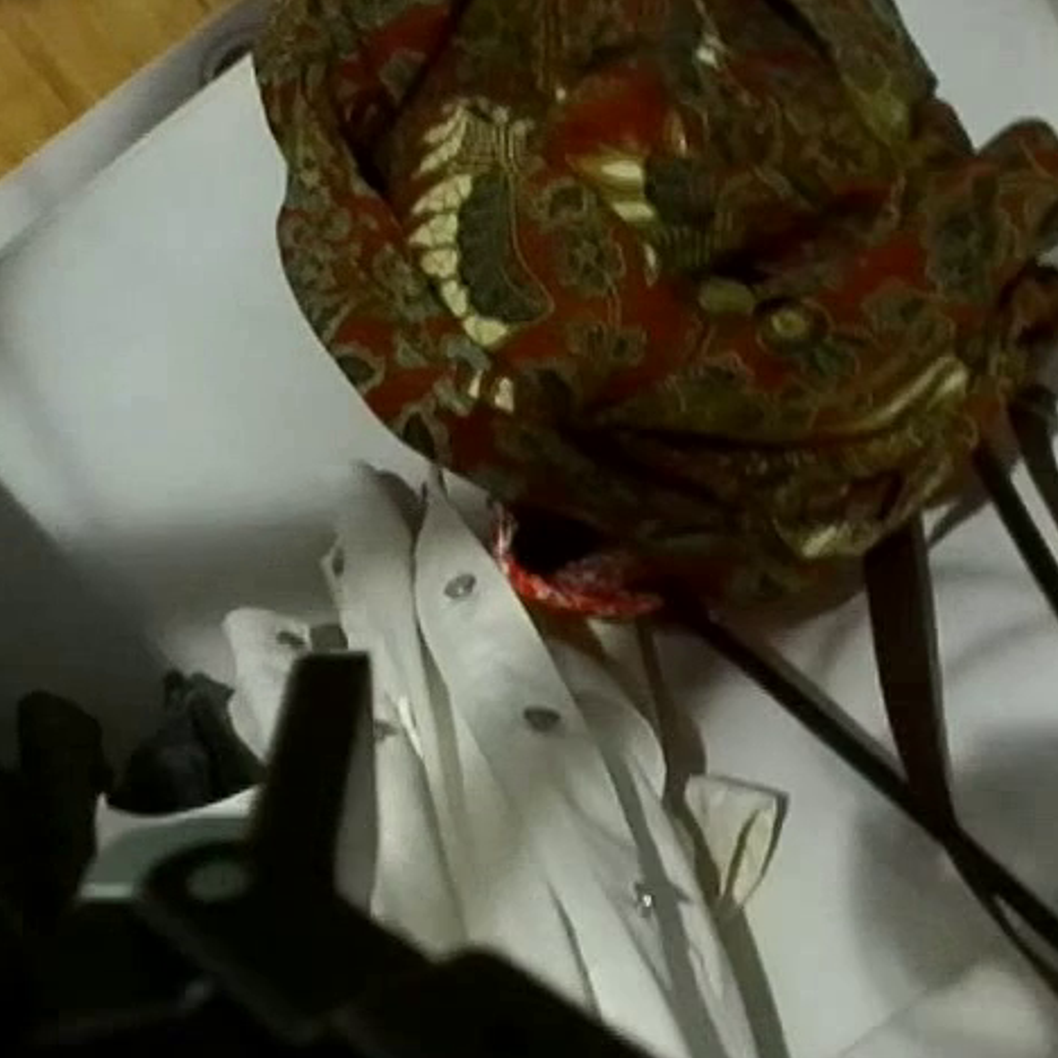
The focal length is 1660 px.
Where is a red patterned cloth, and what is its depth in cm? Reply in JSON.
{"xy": [679, 285], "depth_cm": 71.9}
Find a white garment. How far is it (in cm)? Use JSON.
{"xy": [557, 866], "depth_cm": 67.2}
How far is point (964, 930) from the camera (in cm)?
70.3
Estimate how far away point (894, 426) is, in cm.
70.0
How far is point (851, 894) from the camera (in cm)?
75.0
